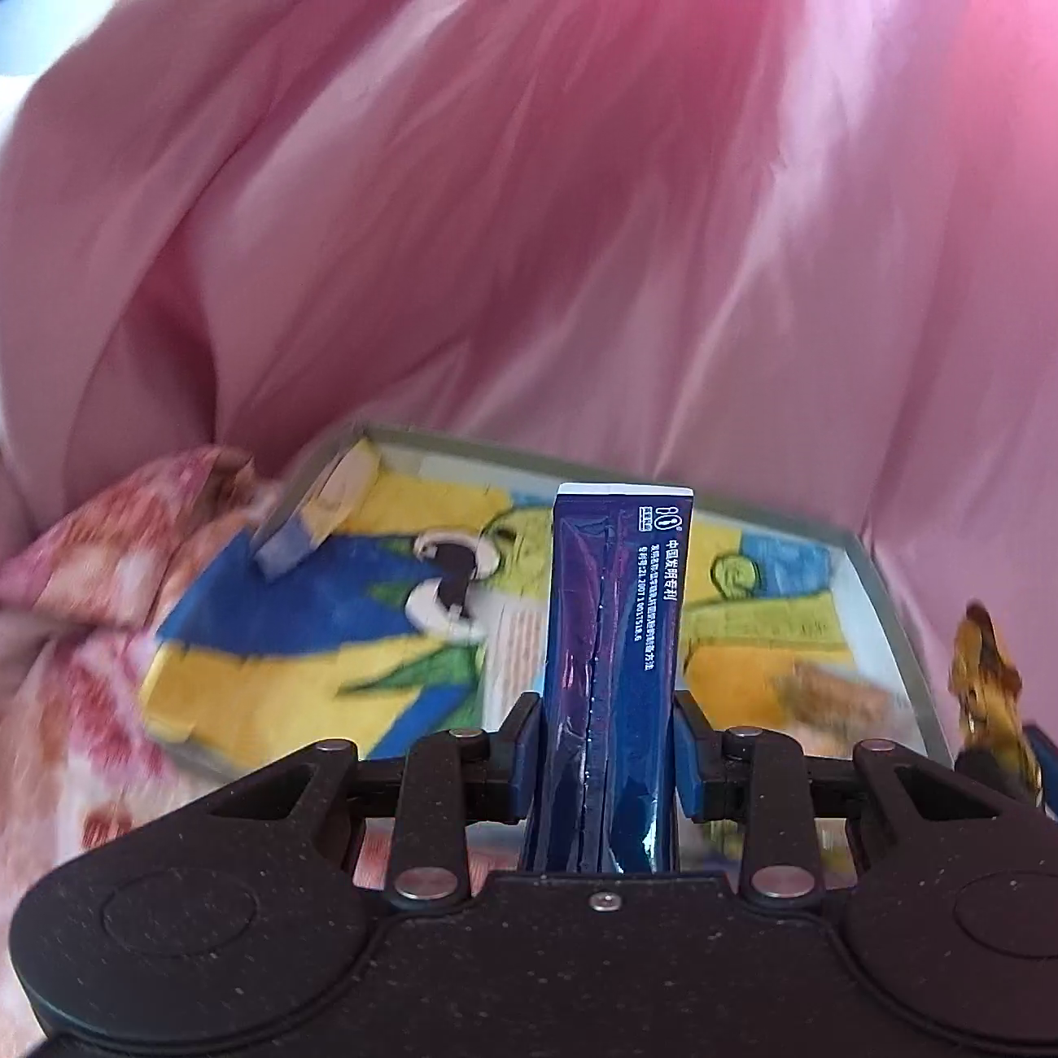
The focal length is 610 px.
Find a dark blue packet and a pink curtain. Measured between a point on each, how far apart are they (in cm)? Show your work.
Dark blue packet: at (612, 652), depth ≈ 15.1 cm
Pink curtain: at (681, 245), depth ≈ 38.7 cm
Gap across the image ≈ 25.1 cm
Depth gap = 38.7 - 15.1 = 23.6 cm
Total distance = √(gap across the image² + depth gap²) = √(25.1² + 23.6²) = 34.5 cm
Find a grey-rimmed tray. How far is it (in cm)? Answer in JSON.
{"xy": [869, 586], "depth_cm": 37.1}
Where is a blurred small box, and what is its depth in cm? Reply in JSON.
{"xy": [315, 522], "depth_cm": 30.8}
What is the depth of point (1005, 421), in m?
0.391
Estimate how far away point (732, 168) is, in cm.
31.3
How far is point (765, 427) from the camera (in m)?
0.372
